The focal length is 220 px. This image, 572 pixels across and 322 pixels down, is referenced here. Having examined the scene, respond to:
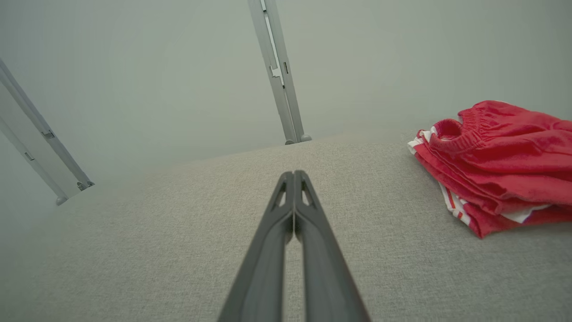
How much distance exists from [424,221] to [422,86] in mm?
618

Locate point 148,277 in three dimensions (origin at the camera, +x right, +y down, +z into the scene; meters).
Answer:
(-0.162, 0.140, 0.258)

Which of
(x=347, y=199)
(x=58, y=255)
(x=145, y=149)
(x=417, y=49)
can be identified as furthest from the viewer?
(x=145, y=149)

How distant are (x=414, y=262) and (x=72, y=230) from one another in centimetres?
55.0

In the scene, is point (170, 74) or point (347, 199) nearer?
point (347, 199)

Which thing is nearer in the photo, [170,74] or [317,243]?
[317,243]

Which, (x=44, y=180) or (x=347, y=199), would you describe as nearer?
(x=347, y=199)

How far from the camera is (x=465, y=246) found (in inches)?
7.82

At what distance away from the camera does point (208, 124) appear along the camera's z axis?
0.832 m

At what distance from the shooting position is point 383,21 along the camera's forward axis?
620mm

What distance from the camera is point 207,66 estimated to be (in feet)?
2.395

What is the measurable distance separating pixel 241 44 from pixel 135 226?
588 mm

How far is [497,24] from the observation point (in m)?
0.585

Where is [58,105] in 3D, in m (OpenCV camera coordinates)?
(-0.905, -0.215, 0.845)

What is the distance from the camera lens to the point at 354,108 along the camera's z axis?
751mm

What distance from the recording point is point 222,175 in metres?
0.421

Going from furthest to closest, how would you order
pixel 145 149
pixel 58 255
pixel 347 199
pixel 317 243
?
pixel 145 149
pixel 58 255
pixel 347 199
pixel 317 243

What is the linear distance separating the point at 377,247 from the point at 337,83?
0.607m

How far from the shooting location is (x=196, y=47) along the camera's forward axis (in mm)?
704

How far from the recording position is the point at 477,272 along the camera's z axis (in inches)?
7.03

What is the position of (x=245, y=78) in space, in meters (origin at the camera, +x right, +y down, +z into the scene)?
(-0.131, -0.271, 0.738)

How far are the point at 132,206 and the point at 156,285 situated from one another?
8.76 inches

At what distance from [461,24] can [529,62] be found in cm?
25.2
